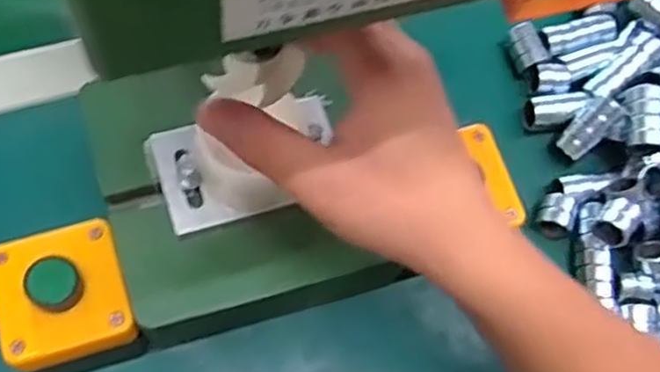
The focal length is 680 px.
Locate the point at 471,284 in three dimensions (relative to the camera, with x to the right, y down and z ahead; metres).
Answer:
(0.058, 0.042, 0.286)

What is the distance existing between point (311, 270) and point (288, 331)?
6.0cm

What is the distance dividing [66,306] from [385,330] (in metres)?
0.186

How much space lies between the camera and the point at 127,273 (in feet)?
1.171

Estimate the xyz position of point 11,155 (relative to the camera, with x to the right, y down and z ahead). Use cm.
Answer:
(-22.7, -2.1, 47.7)

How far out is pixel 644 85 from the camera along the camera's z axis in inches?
18.42

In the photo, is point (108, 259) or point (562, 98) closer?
point (108, 259)

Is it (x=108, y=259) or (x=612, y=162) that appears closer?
(x=108, y=259)

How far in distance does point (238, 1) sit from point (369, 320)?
0.285 meters

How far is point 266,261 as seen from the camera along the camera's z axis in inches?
14.49

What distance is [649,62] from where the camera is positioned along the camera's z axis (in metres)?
0.482

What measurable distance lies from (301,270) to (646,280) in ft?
0.737

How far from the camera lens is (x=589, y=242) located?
17.62 inches

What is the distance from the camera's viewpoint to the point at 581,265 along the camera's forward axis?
445 millimetres

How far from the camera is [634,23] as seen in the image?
0.518 metres

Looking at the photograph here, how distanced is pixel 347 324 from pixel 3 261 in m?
0.200

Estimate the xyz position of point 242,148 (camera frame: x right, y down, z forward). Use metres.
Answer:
(-0.035, -0.014, 0.271)

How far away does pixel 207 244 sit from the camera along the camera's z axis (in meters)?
0.364

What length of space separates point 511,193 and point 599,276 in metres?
0.086

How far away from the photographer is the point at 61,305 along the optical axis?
34.0 centimetres
